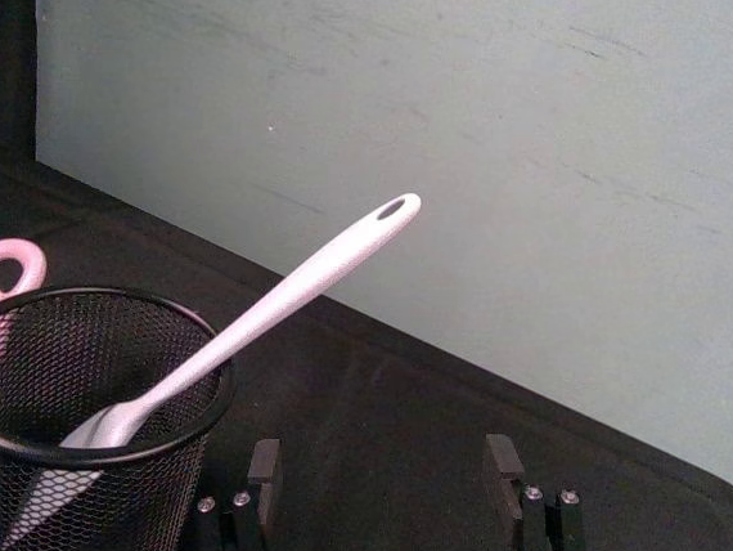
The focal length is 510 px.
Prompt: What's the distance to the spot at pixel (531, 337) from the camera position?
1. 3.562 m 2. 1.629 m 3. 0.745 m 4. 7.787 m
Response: 3

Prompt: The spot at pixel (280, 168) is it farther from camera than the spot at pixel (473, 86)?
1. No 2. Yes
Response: 2

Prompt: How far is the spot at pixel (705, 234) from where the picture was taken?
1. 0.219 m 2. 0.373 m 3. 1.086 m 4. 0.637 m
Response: 4

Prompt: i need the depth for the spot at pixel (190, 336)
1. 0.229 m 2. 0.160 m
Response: 1

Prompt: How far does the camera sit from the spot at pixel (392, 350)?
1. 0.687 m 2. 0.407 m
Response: 2

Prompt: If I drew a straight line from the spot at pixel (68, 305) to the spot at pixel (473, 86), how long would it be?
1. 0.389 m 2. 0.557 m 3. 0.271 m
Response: 2

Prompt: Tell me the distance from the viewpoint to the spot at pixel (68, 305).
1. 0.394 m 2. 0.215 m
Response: 2

